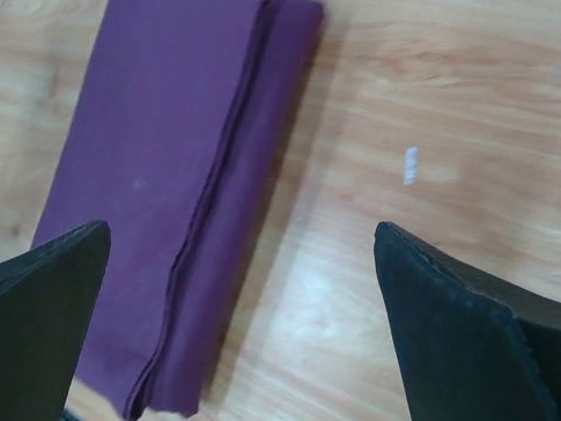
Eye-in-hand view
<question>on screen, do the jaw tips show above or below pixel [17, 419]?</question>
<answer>Above</answer>
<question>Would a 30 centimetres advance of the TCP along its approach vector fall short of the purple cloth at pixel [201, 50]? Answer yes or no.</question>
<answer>No</answer>
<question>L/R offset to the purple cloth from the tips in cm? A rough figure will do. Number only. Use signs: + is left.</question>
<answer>+3</answer>
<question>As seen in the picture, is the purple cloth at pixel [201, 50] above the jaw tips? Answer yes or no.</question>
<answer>Yes</answer>
